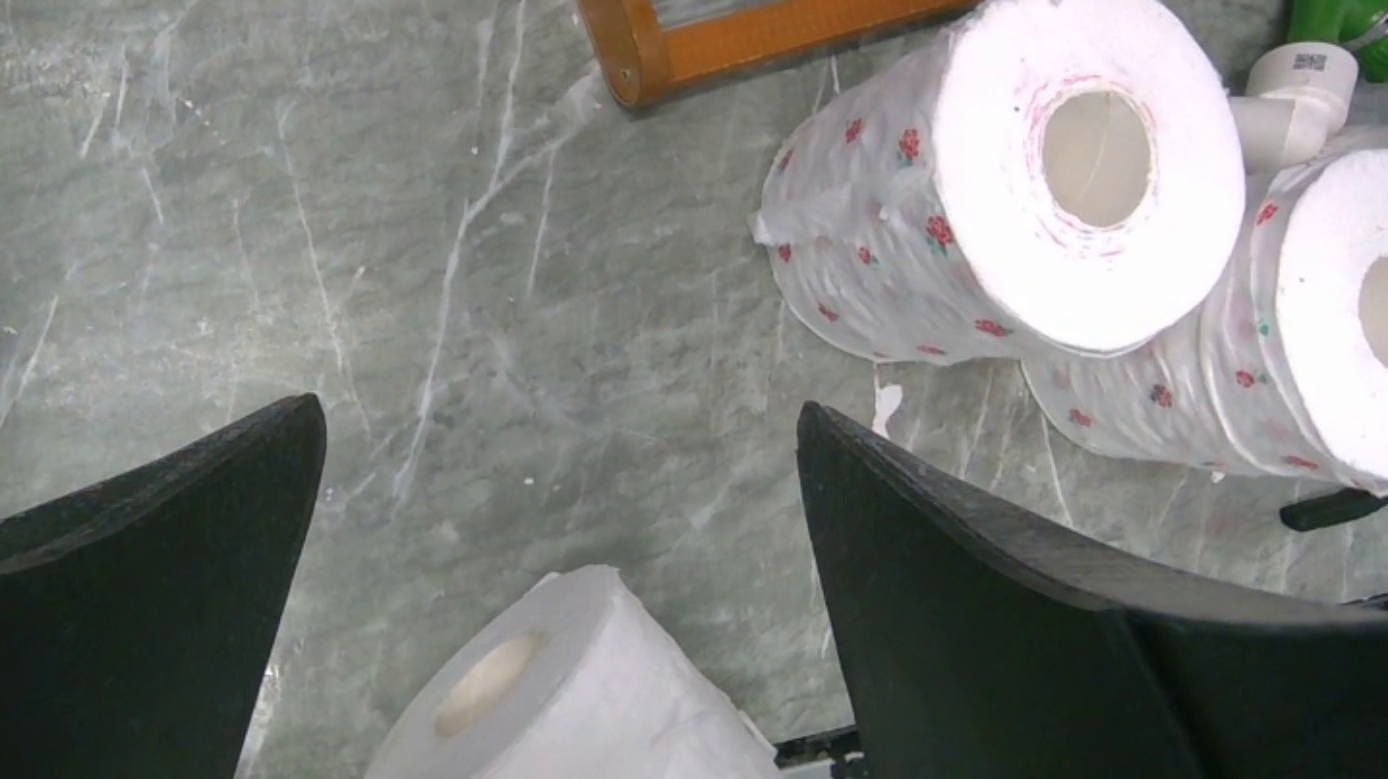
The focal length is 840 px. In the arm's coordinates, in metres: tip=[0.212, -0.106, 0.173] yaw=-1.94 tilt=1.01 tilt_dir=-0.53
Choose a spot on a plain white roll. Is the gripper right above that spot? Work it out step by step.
Plain white roll: pixel (1000, 213)
Going straight down, the gripper lands at: (462, 412)
Offset right in the image ≈ 0.137 m
Offset up in the image ≈ 0.057 m
Image right, in the arm's axes = (cos(yaw), sin(yaw)) = (cos(-1.94), sin(-1.94)) = (-0.361, -0.933)
Image up, in the arm's axes = (-sin(yaw), cos(yaw)) = (0.933, -0.361)
Move = offset right * image right + offset up * image up = 0.137 * (-0.361, -0.933) + 0.057 * (0.933, -0.361) = (0.004, -0.148) m
New position = tip + move = (0.212, -0.106) + (0.004, -0.148) = (0.216, -0.254) m
Distance to move = sqrt(0.004^2 + (-0.148)^2) = 0.148 m
Lined up (within 0.02 m)? 0.148 >= 0.02, so no
